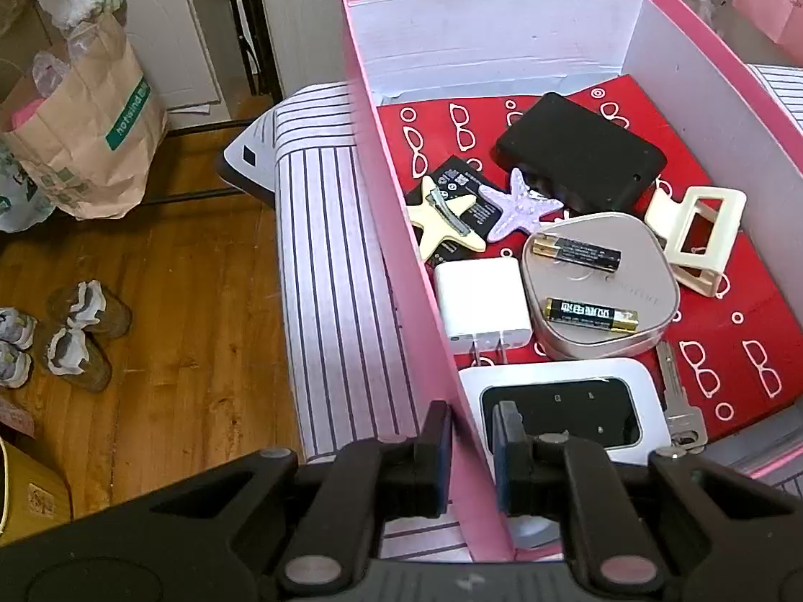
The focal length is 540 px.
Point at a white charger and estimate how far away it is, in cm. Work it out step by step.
Pixel: (482, 301)
Endpoints: (475, 259), (490, 350)
Apparent size = √((490 − 475)² + (350 − 259)²) = 92 px
Real size ≈ 4.6 cm
Distance from the camera = focal length × real size / apparent size = 540 × 4.6 / 92 = 27.0 cm
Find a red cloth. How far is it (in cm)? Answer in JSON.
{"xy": [750, 323], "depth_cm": 26.1}
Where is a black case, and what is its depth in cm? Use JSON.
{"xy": [570, 151], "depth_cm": 30.7}
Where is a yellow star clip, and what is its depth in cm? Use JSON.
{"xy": [438, 216], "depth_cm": 28.3}
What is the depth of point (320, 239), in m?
0.30
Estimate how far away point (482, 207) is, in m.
0.30
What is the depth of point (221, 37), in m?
1.09
